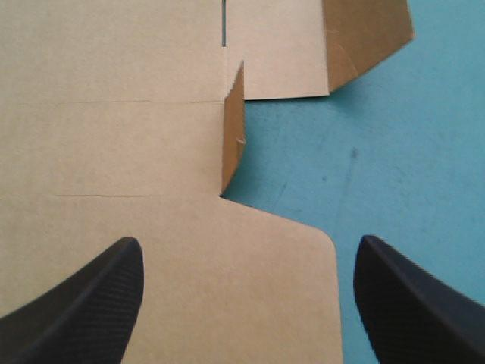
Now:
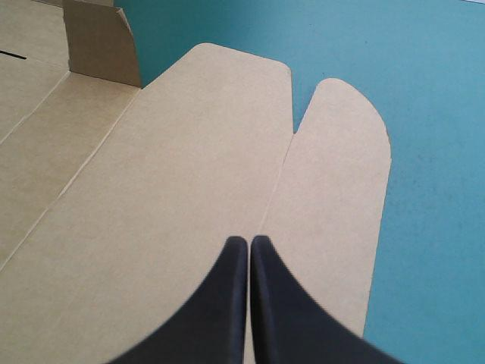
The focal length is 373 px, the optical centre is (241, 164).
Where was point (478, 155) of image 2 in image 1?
out of view
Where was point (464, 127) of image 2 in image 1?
out of view
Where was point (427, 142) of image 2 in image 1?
[454, 115]
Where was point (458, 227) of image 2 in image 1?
[471, 221]
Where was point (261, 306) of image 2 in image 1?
on the gripper
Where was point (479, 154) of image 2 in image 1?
out of view
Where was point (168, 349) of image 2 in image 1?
on the gripper
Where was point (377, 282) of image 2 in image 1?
hidden
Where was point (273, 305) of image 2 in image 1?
on the gripper
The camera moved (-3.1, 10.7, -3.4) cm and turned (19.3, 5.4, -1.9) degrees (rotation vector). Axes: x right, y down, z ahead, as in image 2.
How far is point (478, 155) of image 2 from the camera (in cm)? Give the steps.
Match in image 1: out of view, so can't triangulate
Estimated depth ≈ 39.4 cm
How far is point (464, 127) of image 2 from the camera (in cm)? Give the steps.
Match in image 1: out of view, so can't triangulate
Estimated depth ≈ 41.6 cm
